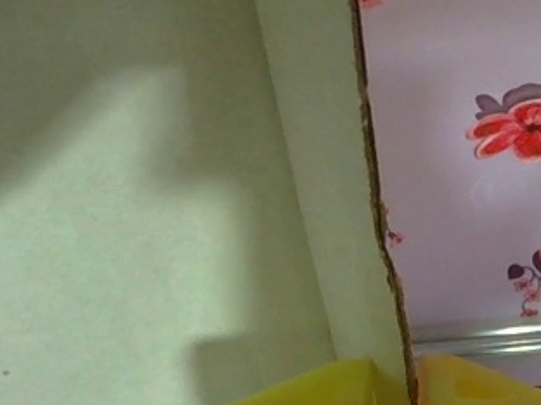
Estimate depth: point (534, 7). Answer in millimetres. 502
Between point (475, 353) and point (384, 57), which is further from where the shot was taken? point (475, 353)
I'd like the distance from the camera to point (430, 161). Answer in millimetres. 625
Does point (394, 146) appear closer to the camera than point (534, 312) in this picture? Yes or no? yes
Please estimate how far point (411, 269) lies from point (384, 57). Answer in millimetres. 263
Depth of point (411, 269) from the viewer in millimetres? 726
